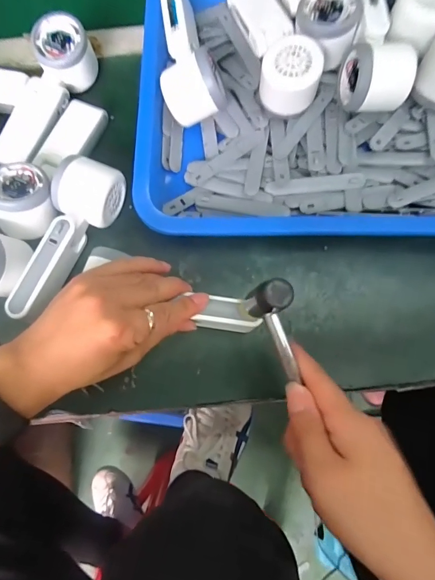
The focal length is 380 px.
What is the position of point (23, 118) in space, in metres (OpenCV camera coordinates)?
(-0.212, -0.186, 0.398)

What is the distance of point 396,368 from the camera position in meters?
0.356

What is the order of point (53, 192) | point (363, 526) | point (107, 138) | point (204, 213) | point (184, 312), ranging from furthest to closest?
point (107, 138) → point (204, 213) → point (53, 192) → point (184, 312) → point (363, 526)

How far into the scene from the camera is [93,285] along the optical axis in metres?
0.274

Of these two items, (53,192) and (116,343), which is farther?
(53,192)

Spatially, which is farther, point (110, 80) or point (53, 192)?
point (110, 80)

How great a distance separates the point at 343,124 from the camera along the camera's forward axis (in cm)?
40.4

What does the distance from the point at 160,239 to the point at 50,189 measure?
0.377 feet

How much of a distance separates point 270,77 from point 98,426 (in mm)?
971

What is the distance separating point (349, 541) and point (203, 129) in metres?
0.385

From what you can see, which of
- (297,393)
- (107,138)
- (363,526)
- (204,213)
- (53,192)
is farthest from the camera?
(107,138)

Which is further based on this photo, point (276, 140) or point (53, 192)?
point (276, 140)

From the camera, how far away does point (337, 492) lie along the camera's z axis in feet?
0.773

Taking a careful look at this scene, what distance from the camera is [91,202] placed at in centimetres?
34.4

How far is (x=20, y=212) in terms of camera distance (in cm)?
34.3

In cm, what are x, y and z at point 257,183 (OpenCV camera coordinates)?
(3.8, -10.7, 38.3)

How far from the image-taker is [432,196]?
0.385m

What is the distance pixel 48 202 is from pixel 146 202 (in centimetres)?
9.2

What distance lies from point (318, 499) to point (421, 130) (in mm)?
370

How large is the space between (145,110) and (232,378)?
0.929 feet

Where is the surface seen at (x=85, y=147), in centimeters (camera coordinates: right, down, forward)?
(-14.1, -15.2, 39.3)

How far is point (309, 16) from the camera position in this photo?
375mm

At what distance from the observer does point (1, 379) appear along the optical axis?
26.3 centimetres
